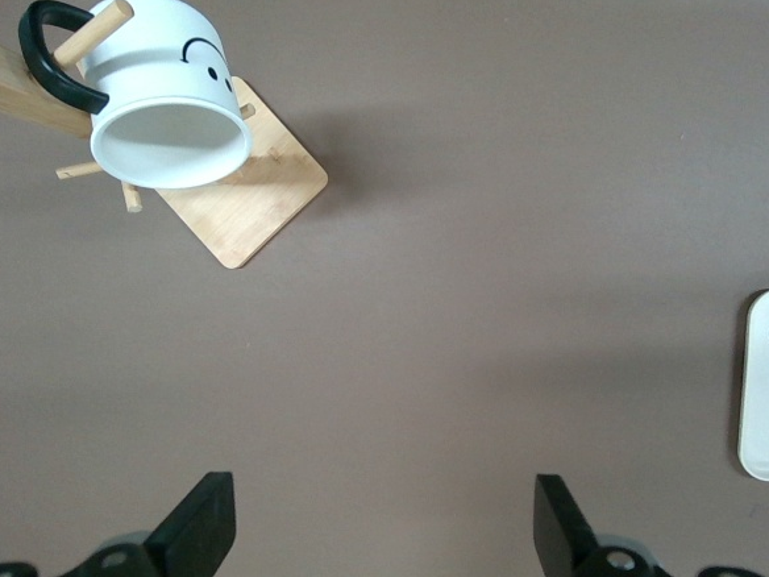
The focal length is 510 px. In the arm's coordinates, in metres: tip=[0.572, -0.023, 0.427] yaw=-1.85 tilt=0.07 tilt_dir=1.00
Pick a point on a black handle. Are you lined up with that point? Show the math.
Black handle: pixel (45, 12)
Going straight down, the gripper lands at: (431, 336)
Error right in the picture ≈ -0.203 m
Error up in the picture ≈ 0.226 m
Picture right, in the arm's axes = (cos(yaw), sin(yaw)) = (cos(-1.85), sin(-1.85)) = (-0.276, -0.961)
Picture up, in the arm's axes = (-sin(yaw), cos(yaw)) = (0.961, -0.276)
Move = error right × picture right + error up × picture up = -0.203 × (-0.276, -0.961) + 0.226 × (0.961, -0.276) = (0.273, 0.133) m
Target = tip + move = (0.572, -0.023) + (0.273, 0.133) = (0.845, 0.110) m
Distance to move = √(0.273² + 0.133²) = 0.304 m
Lined up (within 0.02 m)? 0.304 ≥ 0.02, so no
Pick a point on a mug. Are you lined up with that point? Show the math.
Mug: pixel (170, 131)
Going straight down, the gripper lands at: (431, 336)
Error right in the picture ≈ -0.167 m
Error up in the picture ≈ 0.175 m
Picture right, in the arm's axes = (cos(yaw), sin(yaw)) = (cos(-1.85), sin(-1.85)) = (-0.276, -0.961)
Picture up, in the arm's axes = (-sin(yaw), cos(yaw)) = (0.961, -0.276)
Move = error right × picture right + error up × picture up = -0.167 × (-0.276, -0.961) + 0.175 × (0.961, -0.276) = (0.214, 0.112) m
Target = tip + move = (0.572, -0.023) + (0.214, 0.112) = (0.786, 0.089) m
Distance to move = √(0.214² + 0.112²) = 0.242 m
Lined up (within 0.02 m)? 0.242 ≥ 0.02, so no
